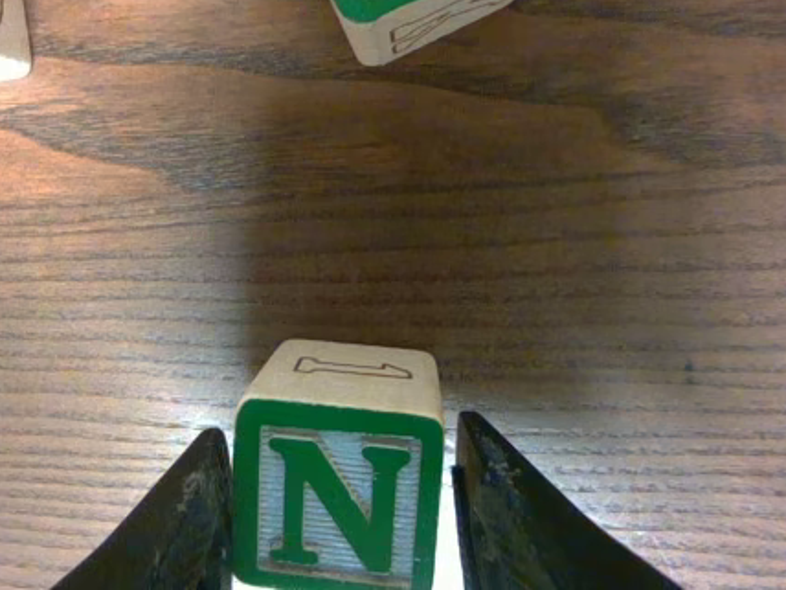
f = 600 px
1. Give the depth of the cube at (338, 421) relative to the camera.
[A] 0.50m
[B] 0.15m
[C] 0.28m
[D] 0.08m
[D] 0.08m
